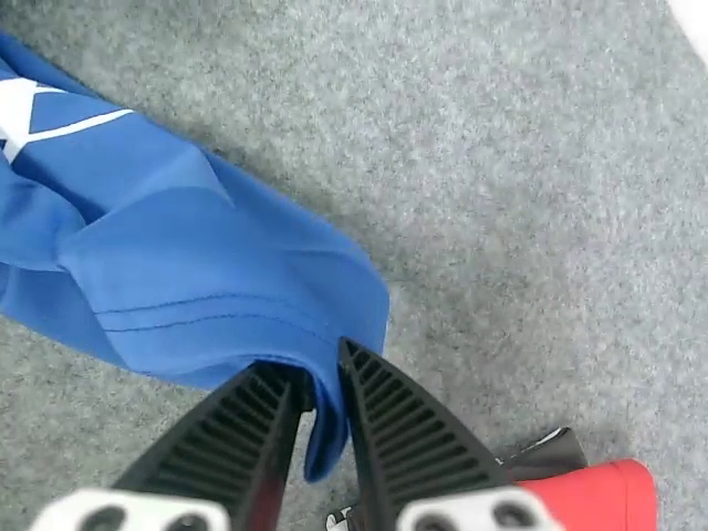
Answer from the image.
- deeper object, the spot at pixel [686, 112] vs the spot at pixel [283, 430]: the spot at pixel [686, 112]
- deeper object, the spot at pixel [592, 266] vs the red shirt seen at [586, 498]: the spot at pixel [592, 266]
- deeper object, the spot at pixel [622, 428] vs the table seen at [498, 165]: the spot at pixel [622, 428]
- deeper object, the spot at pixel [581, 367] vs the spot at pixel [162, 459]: the spot at pixel [581, 367]
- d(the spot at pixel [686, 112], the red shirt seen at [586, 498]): 26.6 centimeters
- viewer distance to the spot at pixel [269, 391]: 11.1 centimeters
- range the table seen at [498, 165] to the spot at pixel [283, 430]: 24.7 centimeters
